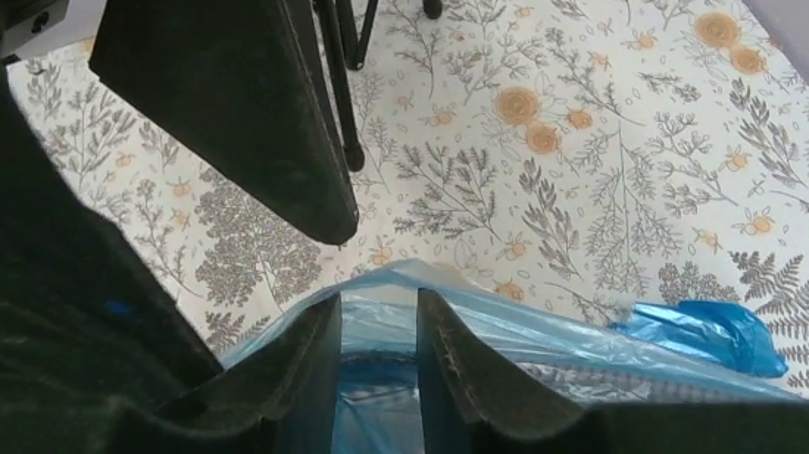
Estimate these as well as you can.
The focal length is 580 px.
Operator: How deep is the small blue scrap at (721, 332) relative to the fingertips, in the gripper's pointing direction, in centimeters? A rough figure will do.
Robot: 12 centimeters.
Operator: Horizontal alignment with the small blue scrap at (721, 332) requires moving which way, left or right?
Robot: Right.
